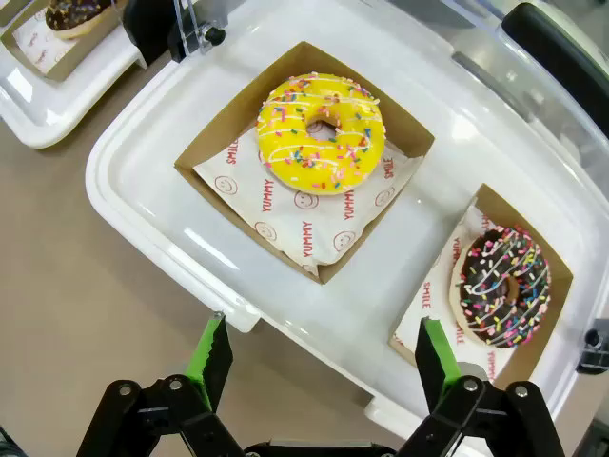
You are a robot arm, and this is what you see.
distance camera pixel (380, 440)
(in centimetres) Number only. 23.9
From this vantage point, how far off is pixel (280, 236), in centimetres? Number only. 24.7
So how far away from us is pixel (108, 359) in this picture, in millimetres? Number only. 229
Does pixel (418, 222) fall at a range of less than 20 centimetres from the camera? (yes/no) no
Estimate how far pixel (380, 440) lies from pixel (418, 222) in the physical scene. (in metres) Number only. 0.177
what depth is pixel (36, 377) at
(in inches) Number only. 8.5
